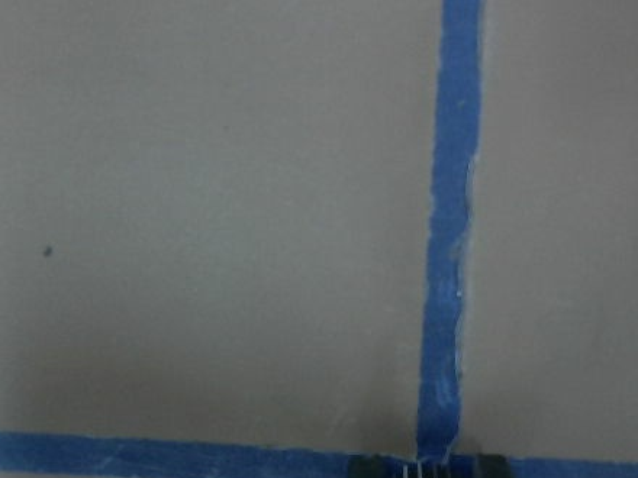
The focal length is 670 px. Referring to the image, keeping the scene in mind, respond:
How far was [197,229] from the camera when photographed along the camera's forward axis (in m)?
0.159

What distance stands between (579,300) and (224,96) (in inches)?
3.69

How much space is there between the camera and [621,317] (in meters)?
0.149

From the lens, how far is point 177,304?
6.33 inches

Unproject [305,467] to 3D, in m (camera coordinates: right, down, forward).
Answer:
(-0.003, 0.055, 0.160)

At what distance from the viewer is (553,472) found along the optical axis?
0.154 meters

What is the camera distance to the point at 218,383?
0.529 ft

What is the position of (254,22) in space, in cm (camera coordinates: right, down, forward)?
(-1.4, -4.9, 15.4)

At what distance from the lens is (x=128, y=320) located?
0.533 ft

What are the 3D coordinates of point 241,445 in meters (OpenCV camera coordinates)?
(-0.018, 0.049, 0.162)

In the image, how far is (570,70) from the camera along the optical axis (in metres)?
0.147

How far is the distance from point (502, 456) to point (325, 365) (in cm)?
4.6

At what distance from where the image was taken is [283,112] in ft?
0.508

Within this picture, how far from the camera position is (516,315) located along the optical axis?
0.152 m

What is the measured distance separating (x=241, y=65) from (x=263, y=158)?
21 millimetres

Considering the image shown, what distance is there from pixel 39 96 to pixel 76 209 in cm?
2.7

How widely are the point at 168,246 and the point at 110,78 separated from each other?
4.0 centimetres
